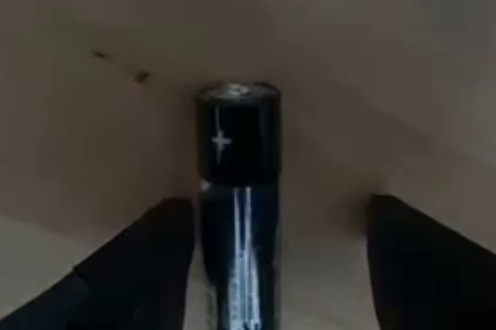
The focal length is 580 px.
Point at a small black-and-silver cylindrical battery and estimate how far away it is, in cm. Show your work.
Pixel: (237, 213)
Edges: (200, 220), (278, 220)
Size in the image = 278 - 200 = 78 px
True size: about 1.3 cm
Distance from the camera = focal length * true size / size in the image = 580 * 1.3 / 78 = 9.7 cm
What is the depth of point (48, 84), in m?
0.096
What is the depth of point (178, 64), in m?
0.097
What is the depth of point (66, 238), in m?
0.105
